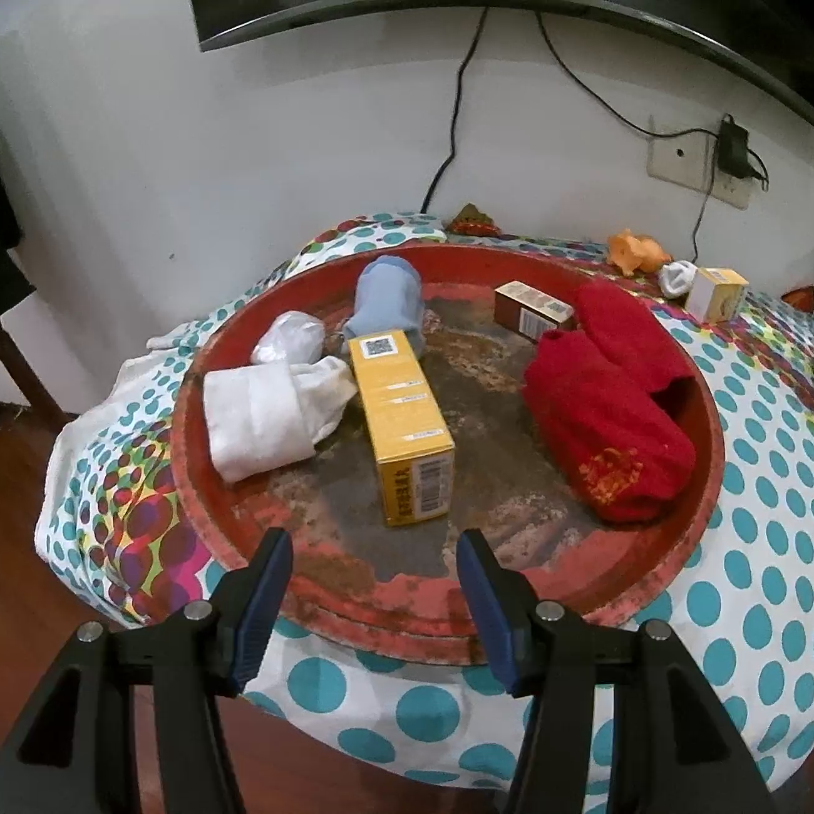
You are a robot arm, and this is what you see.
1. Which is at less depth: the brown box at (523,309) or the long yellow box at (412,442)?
long yellow box
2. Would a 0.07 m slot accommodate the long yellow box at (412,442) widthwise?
Yep
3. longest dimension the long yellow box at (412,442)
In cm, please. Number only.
9.7
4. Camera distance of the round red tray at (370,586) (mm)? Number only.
161
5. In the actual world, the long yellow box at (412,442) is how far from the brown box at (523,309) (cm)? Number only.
17.1
